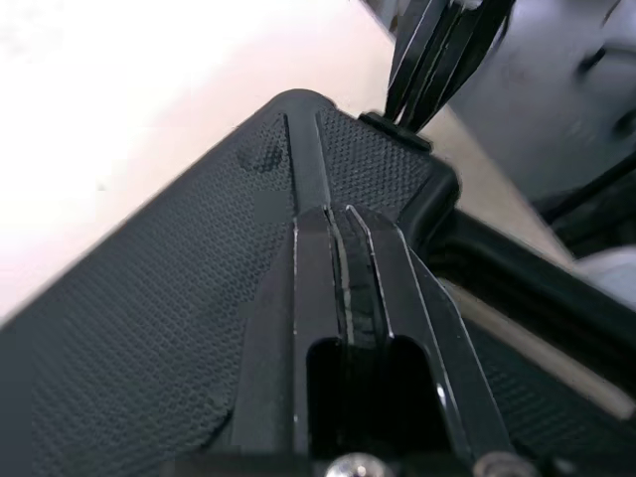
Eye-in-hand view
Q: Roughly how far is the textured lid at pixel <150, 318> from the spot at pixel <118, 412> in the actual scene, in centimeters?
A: approx. 2.3 cm
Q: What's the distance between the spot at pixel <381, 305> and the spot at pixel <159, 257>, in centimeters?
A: approx. 7.7 cm
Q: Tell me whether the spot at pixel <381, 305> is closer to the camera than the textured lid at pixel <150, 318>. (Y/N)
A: Y
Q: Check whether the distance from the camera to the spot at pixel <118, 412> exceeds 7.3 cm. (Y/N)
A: Y
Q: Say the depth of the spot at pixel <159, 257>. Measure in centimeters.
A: approx. 11.3 cm
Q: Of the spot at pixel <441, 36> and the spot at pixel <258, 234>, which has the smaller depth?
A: the spot at pixel <258, 234>
